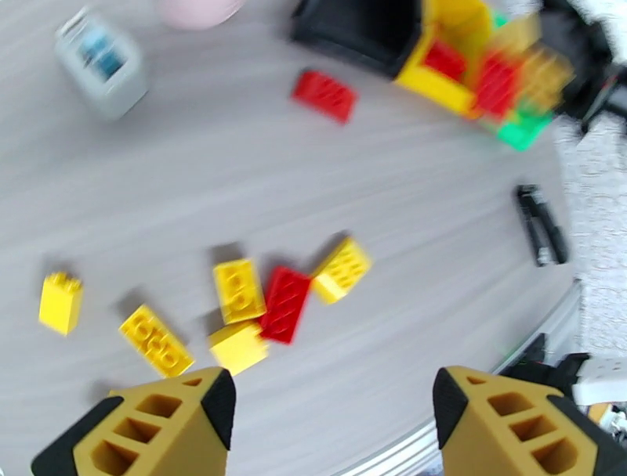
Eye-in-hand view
Question: In standard pixel coordinates, does the red lego at pixel (288, 290) have a larger x-coordinate than the pink cup?
Answer: yes

Question: Which direction, right or left from the camera's perspective, does the red lego at pixel (288, 290) travel if someone pushes it directly away from the pink cup?
Answer: right

